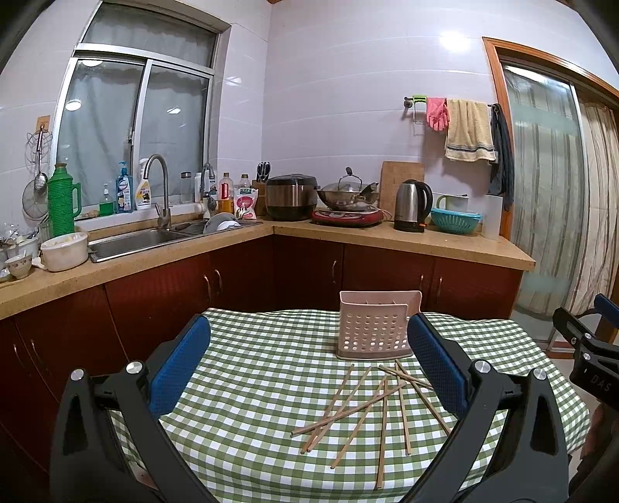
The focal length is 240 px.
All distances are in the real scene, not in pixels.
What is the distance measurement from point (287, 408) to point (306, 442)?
83 mm

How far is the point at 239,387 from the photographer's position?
390 mm

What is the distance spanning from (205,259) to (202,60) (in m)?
1.578

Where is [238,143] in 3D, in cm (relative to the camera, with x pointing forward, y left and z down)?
(152.7, 51.0, -75.6)

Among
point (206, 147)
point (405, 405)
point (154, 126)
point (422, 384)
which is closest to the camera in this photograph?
point (405, 405)

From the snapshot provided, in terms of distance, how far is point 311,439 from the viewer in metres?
0.281

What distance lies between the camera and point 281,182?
116.4cm

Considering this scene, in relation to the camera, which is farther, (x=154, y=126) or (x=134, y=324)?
(x=154, y=126)

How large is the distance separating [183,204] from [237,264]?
0.660 meters

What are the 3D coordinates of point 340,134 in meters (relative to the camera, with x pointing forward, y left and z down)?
(1.411, -0.201, -0.746)

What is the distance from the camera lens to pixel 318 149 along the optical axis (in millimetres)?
1511

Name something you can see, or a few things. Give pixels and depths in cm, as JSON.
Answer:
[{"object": "kitchen counter", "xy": [347, 236], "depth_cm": 92.4}, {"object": "table", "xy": [251, 372], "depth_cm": 44.1}]

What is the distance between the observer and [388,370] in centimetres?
43.9

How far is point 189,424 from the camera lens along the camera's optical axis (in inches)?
10.96

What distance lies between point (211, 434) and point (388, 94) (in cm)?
168.3

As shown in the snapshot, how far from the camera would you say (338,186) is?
106.7 centimetres

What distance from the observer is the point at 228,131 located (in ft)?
4.698

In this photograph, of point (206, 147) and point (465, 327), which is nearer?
point (465, 327)
